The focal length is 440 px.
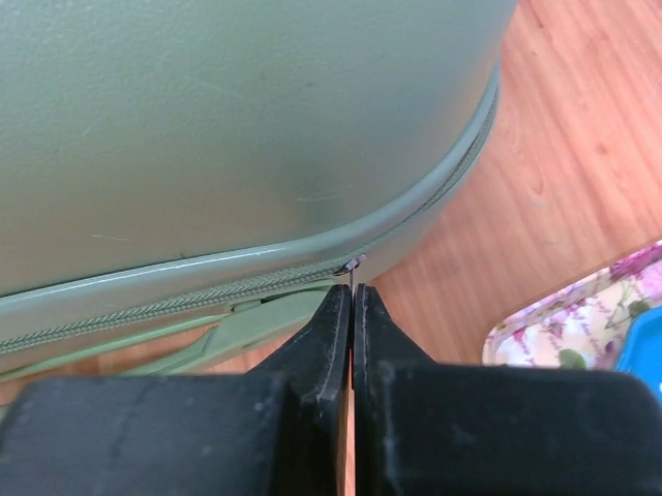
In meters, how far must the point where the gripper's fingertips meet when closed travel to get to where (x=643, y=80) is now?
0.28

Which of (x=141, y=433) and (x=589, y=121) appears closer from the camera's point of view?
(x=141, y=433)

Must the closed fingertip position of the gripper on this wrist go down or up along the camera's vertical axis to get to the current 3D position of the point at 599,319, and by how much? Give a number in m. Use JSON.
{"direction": "down", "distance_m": 0.023}

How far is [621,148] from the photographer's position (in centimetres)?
27.5

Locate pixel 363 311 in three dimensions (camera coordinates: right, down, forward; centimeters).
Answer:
(0.9, 1.7, 11.6)

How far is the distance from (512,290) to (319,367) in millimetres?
204

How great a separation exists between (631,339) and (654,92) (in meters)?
0.18

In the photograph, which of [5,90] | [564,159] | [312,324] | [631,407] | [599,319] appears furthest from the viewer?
[564,159]

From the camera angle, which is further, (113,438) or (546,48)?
(546,48)

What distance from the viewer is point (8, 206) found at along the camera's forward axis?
97 mm

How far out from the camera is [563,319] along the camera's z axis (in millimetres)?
244

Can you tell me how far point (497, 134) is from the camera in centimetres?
28.4

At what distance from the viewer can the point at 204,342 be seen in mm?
249

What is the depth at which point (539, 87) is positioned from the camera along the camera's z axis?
11.47 inches

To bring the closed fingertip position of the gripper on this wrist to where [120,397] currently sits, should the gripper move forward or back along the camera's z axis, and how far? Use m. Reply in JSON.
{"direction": "back", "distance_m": 0.115}

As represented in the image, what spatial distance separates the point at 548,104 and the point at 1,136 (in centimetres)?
29.9

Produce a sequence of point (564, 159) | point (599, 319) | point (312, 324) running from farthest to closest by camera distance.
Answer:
point (564, 159) > point (599, 319) > point (312, 324)

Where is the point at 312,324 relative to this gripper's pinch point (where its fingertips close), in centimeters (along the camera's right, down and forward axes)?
(-0.5, 0.1, -4.2)

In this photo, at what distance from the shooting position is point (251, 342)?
0.24 meters

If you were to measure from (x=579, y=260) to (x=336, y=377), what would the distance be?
23.3 centimetres

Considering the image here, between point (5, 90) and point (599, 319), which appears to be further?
point (599, 319)

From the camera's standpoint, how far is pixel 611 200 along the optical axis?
266 millimetres

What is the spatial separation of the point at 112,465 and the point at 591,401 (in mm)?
35

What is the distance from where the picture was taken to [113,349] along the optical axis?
25.6 cm

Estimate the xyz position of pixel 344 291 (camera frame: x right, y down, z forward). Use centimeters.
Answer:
(0.5, 1.4, 13.9)

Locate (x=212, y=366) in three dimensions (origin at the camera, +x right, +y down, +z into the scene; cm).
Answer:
(-6.7, 6.7, 25.4)

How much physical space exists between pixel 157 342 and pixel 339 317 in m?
0.18
